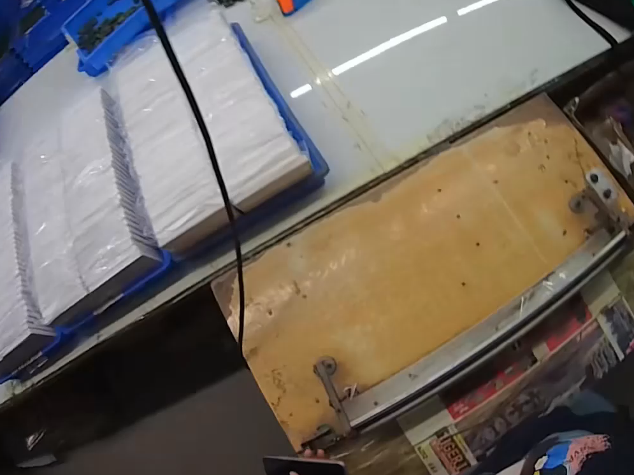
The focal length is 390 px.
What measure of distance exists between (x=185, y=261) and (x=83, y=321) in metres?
0.315

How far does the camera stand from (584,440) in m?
0.208

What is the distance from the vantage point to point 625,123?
101.5 centimetres

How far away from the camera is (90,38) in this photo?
3.715 feet

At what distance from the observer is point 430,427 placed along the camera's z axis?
683 mm

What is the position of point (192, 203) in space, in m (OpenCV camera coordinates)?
(-0.224, -0.058, 0.679)

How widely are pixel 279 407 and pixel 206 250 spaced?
13.66 inches

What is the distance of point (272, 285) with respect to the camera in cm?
80.2

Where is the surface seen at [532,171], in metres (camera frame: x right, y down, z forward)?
(0.472, -0.142, 0.763)

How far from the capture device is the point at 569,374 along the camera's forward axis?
65.5 centimetres

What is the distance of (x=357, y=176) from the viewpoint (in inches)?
32.13

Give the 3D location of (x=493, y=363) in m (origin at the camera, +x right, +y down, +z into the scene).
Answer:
(0.343, 0.256, 0.696)

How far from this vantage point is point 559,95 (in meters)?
0.805

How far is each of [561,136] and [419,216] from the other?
1.351 ft

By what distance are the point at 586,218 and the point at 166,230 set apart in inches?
33.79

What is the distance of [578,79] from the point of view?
80.7cm
